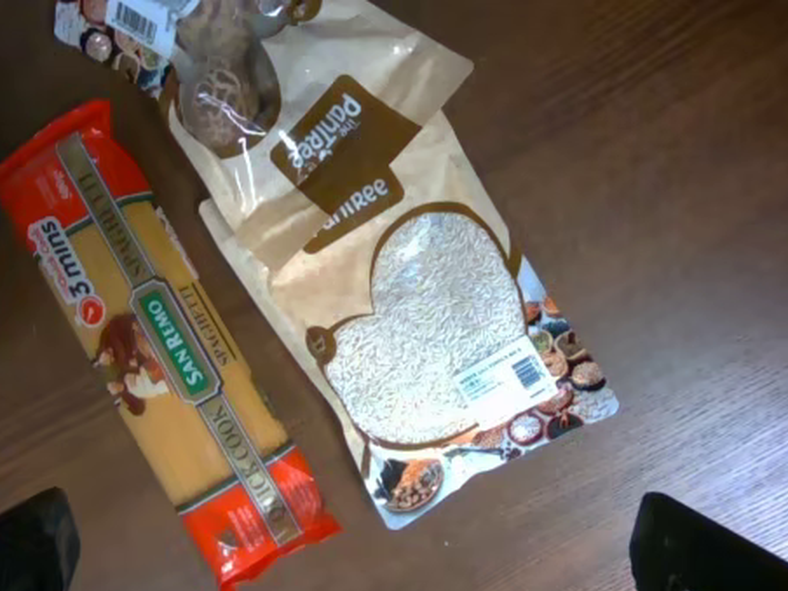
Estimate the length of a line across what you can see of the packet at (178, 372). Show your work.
True span ≈ 29.8 cm
Edges: (36, 136), (286, 553)
Apparent span = √((286 - 36)² + (553 - 136)²) = 486 px
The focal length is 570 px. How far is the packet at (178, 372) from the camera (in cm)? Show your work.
Distance = focal length × true span / apparent span = 570 × 29.8 / 486 = 35.0 cm
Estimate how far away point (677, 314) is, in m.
0.334
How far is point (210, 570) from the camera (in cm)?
37.7
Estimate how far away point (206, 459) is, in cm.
34.0
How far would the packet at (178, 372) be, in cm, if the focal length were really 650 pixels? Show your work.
Distance = focal length × true span / apparent span = 650 × 29.8 / 486 = 39.9 cm
